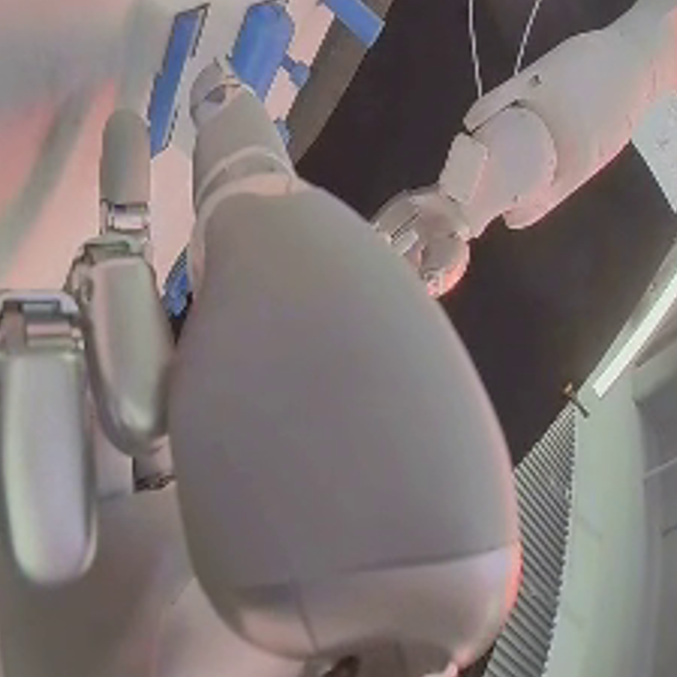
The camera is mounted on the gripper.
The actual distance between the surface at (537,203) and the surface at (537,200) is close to 4 mm.
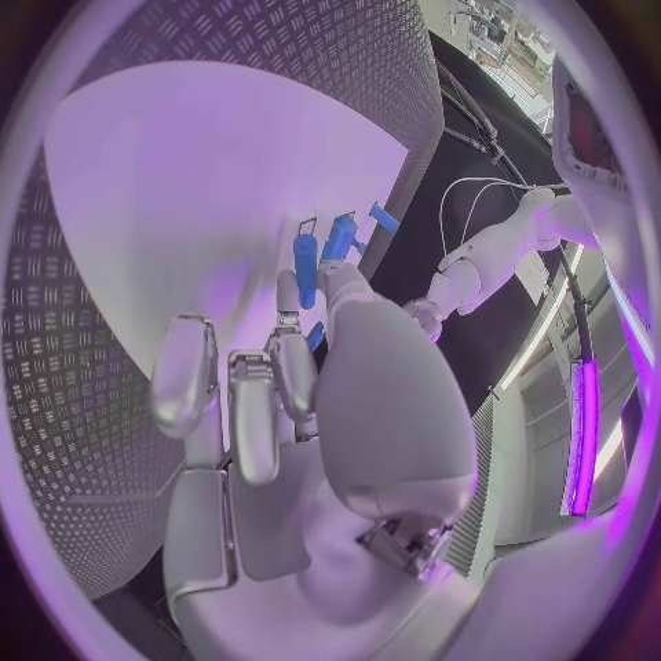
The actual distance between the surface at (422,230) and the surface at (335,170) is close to 774 mm.
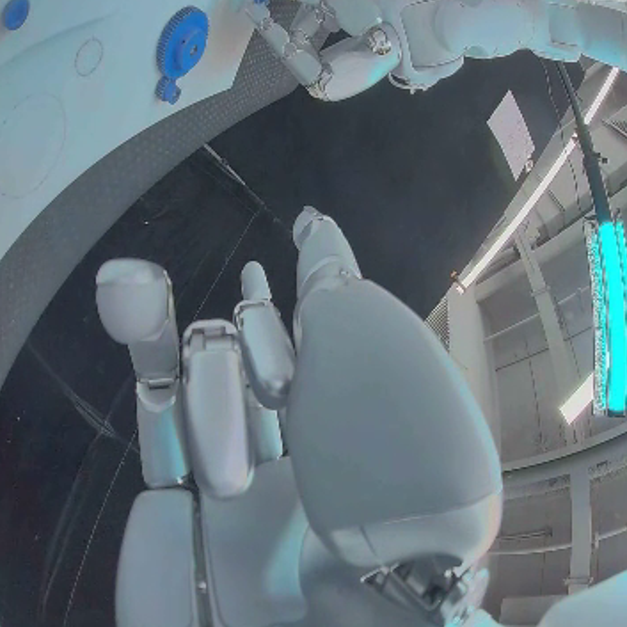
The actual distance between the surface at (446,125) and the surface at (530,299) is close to 2420 mm.
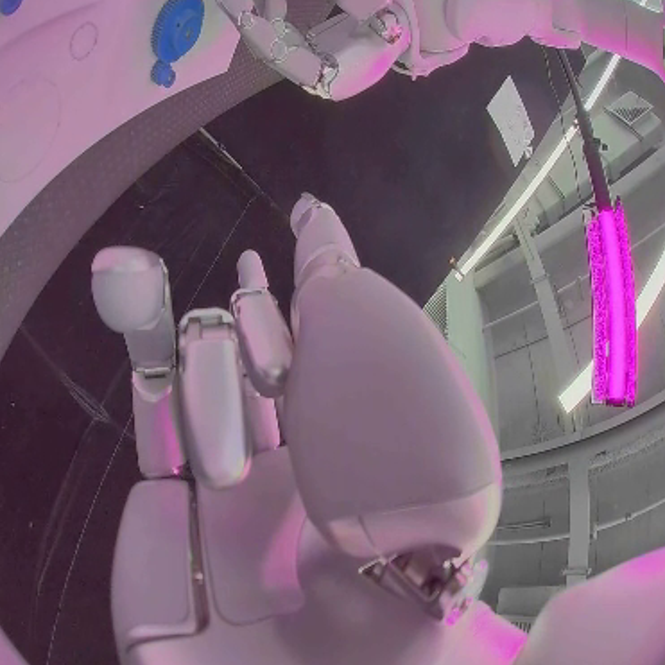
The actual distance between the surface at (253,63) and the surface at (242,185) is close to 562 mm.
